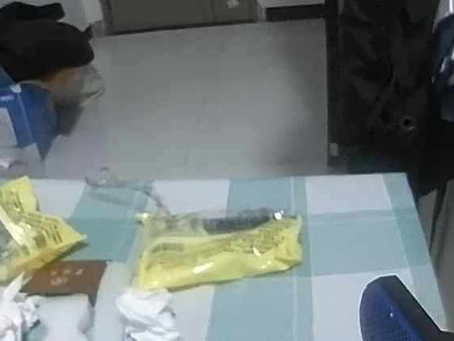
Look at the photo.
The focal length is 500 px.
**Suppose wrapping paper unrolled sideways across the frame reached the larger yellow packet near <217, 249> first and the tissues second. Which edge, left or right, did it start at?**
right

**If the tissues and the larger yellow packet near <217, 249> were both pushed leftward across the camera's view, which of the tissues or the larger yellow packet near <217, 249> would be in the lead?**
the tissues

